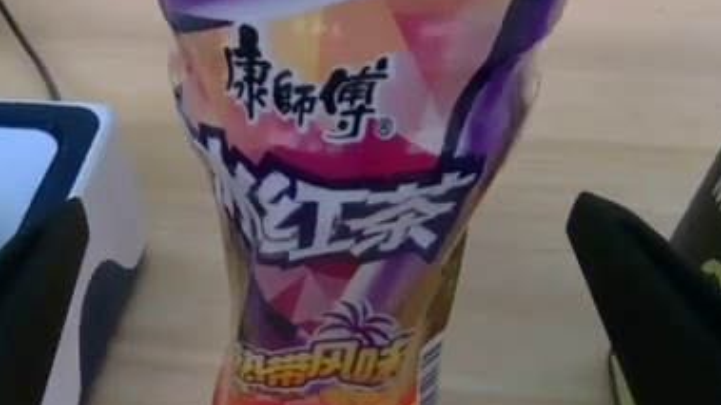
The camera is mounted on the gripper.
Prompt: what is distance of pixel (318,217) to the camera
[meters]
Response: 0.092 meters

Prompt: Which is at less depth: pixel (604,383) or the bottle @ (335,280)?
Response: the bottle @ (335,280)

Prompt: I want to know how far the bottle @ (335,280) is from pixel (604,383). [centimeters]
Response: 15.3 centimeters

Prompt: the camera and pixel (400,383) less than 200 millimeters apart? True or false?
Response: true

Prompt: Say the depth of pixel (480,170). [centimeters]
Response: 9.4 centimeters

